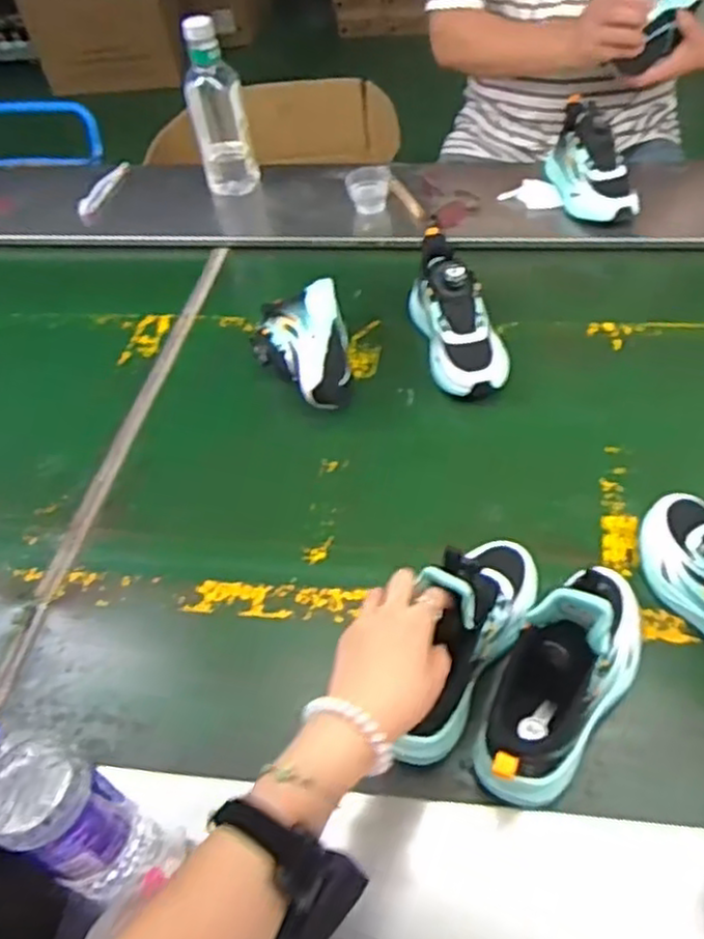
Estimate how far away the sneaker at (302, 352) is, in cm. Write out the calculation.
Edges: (320, 277), (319, 409)
True span parallel to the image plane ≈ 15.9 cm
Apparent span = sqrt((320 - 319)^2 + (409 - 277)^2) = 132 px
Focal length ≈ 730 px
Distance from the camera = focal length * true span / apparent span = 730 * 15.9 / 132 = 87.9 cm
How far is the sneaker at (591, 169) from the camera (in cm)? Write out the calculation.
Edges: (569, 101), (619, 222)
True span parallel to the image plane ≈ 19.0 cm
Apparent span = sqrt((619 - 569)^2 + (222 - 101)^2) = 131 px
Distance from the camera = focal length * true span / apparent span = 730 * 19.0 / 131 = 105.9 cm
